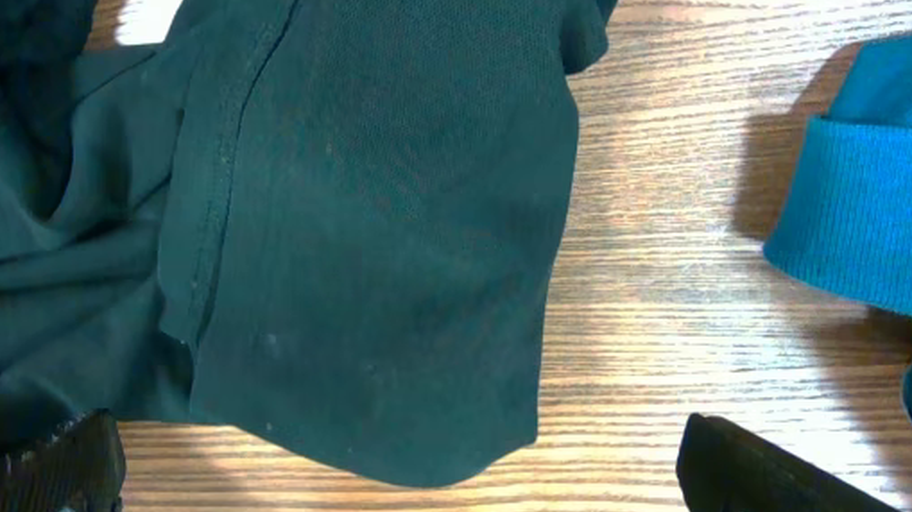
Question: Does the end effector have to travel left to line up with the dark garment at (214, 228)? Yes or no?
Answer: yes

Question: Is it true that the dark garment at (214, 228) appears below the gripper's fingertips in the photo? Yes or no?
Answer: no

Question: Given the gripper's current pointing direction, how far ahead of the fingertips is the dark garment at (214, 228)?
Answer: approx. 10.5 centimetres

